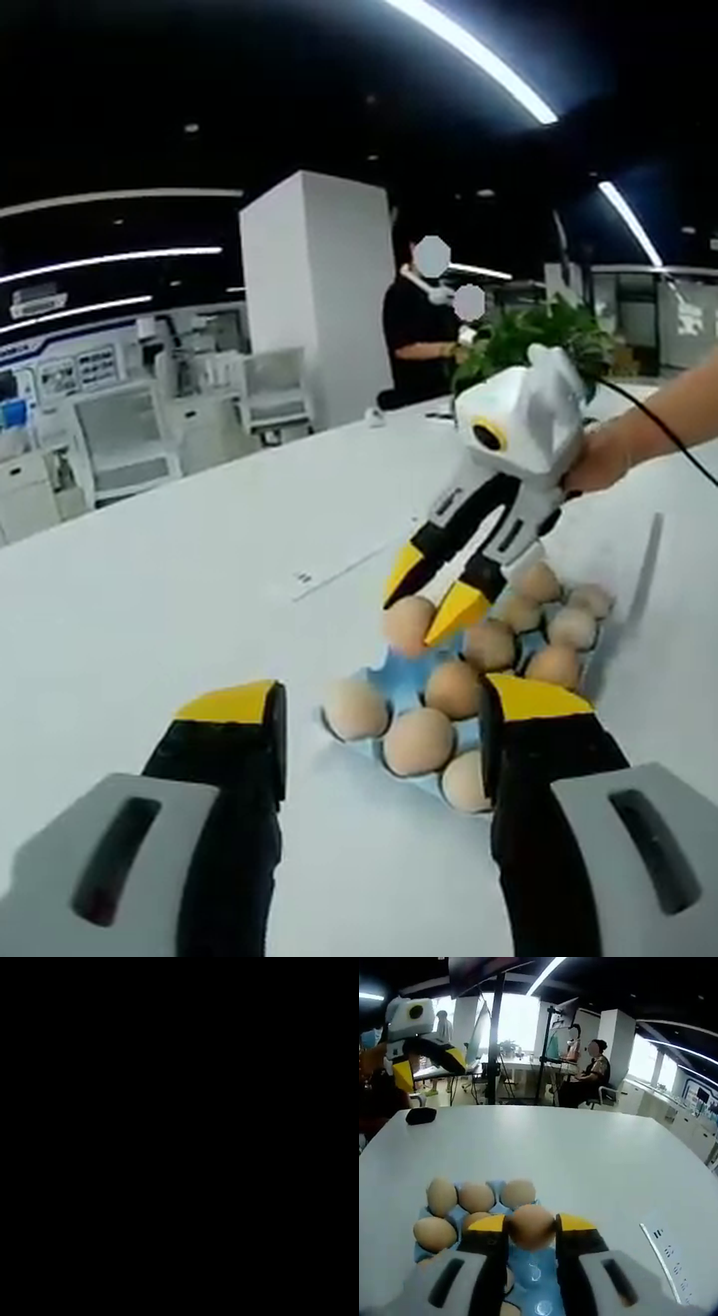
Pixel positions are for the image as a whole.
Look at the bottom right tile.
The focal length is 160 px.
(1) Find the distance between the egg tray @ column 538, row 1275 and the camera.
1: 0.398 metres
2: 0.106 metres
3: 0.256 metres
4: 0.165 metres
Solution: 2
(2) Please report the distance between the lens and the surface at column 558, row 1157.
1: 0.218 metres
2: 0.308 metres
Solution: 2
(3) Is the surface at column 514, row 1123 further back in the scene than the surface at column 526, row 1243?
1: Yes
2: No
Solution: 1
(4) How far is the surface at column 528, row 1161 from me, looking through this camera?
1: 0.284 metres
2: 0.515 metres
Solution: 1
(5) How far off is the surface at column 451, row 1124 from whoever took this picture?
1: 0.166 metres
2: 0.741 metres
3: 0.350 metres
4: 0.078 metres
Solution: 3
